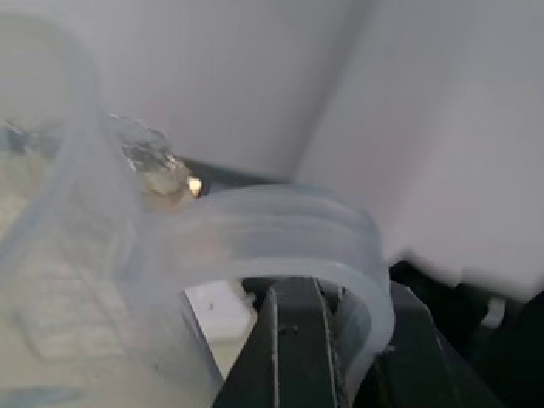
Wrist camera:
Operator: the depth at the surface at (232, 385)? Reply in plain English.
Robot: The surface at (232, 385) appears at a camera distance of 6.4cm.
Operator: What's the z-distance of the surface at (397, 401) from the camera? Reply in plain English.
Robot: Seen from the camera, the surface at (397, 401) lies at a depth of 6.5cm.
Operator: What's the depth of the surface at (178, 280) in this frame? Reply in plain English.
Robot: In camera coordinates, the surface at (178, 280) has a depth of 7.9cm.
Operator: how far away is the surface at (402, 323) from the camera in this shot
Reply in plain English.
Robot: Measured from the camera, the surface at (402, 323) is 7.3cm away.
